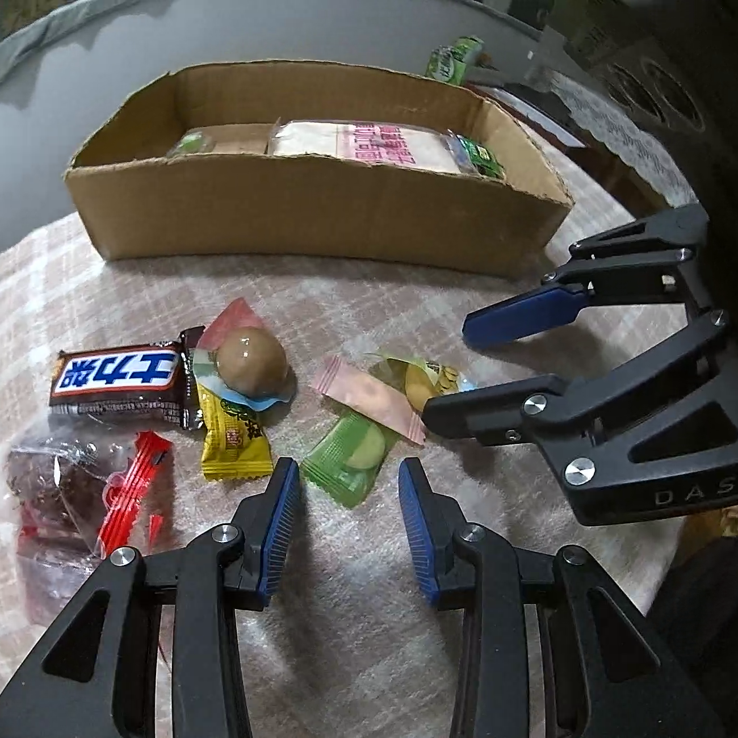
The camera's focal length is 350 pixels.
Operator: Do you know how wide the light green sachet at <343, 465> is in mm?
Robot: 24 mm
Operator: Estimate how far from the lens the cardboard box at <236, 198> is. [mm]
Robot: 127 mm
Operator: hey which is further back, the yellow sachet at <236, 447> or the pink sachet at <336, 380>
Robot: The pink sachet
